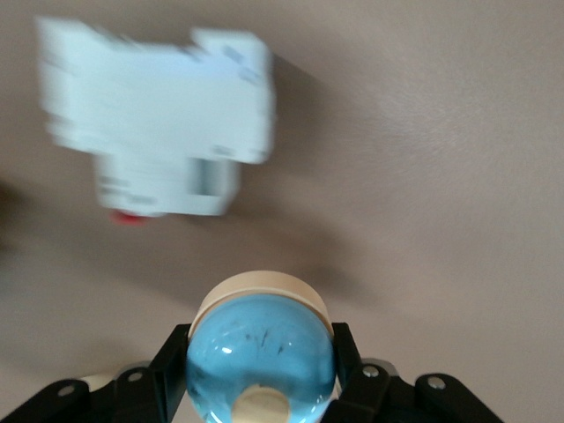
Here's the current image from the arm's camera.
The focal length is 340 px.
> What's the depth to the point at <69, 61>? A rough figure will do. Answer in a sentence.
From the viewpoint of this photo, the point at <69, 61> is 12 cm away.
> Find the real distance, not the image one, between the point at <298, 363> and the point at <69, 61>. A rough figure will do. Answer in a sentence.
The 3D distance between the point at <298, 363> and the point at <69, 61> comes to 14 cm.
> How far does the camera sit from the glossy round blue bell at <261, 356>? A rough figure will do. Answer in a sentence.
From the lens, the glossy round blue bell at <261, 356> is about 12 cm away.
